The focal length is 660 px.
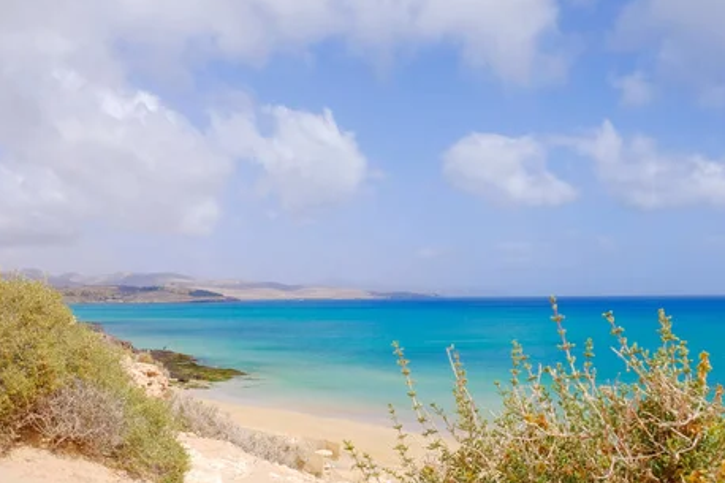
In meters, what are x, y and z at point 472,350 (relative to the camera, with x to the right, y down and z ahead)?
(7.22, 7.21, 43.64)

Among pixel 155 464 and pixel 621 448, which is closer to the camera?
pixel 621 448

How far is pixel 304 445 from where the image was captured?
13582mm

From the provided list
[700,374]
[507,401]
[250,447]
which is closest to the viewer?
[700,374]

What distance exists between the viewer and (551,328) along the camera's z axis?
66303mm

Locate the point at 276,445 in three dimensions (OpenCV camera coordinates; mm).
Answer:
(-1661, 3932, 12611)

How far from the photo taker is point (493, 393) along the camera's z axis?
2304cm

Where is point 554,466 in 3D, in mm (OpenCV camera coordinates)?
(768, 900, 2656)

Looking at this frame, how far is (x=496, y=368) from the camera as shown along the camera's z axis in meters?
33.3

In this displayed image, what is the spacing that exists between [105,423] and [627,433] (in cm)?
700

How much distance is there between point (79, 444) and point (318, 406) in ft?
51.7

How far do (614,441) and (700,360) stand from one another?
427 mm

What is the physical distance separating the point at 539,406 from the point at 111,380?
695 centimetres

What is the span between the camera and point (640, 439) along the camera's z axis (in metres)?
2.54

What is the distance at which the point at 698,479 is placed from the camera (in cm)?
214

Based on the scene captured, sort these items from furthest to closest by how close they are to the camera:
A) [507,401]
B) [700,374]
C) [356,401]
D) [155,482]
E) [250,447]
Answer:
[356,401] > [250,447] > [155,482] > [507,401] > [700,374]

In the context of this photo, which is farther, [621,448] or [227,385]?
[227,385]

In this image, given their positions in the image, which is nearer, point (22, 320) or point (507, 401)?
point (507, 401)

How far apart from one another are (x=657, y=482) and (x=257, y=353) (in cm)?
4091

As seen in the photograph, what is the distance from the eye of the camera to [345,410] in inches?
875

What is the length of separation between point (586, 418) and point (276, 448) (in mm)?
10298

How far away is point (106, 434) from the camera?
313 inches

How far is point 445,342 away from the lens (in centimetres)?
4863
